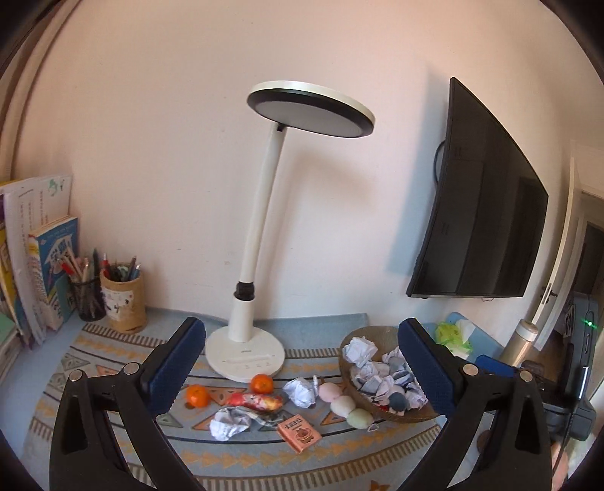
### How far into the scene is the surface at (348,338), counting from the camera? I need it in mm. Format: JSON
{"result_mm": 443}

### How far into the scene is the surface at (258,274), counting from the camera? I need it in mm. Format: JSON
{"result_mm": 490}

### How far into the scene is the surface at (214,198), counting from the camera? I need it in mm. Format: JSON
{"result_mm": 414}

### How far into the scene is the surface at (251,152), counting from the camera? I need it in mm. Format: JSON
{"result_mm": 402}

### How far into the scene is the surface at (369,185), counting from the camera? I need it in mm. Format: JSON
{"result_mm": 482}

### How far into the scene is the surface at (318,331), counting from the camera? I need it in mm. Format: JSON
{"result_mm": 549}

